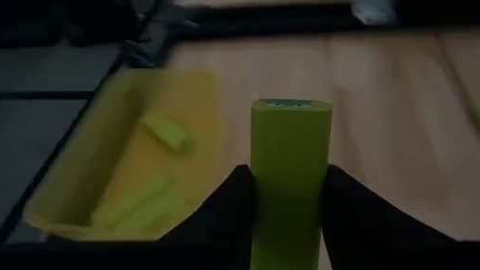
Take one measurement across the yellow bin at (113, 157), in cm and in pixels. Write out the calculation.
True span: about 14.7 cm
Edges: (60, 155), (218, 155)
Span in pixels = 218 - 60 = 158 px
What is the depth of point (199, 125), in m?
0.332
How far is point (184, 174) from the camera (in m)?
0.305
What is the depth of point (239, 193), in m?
0.081
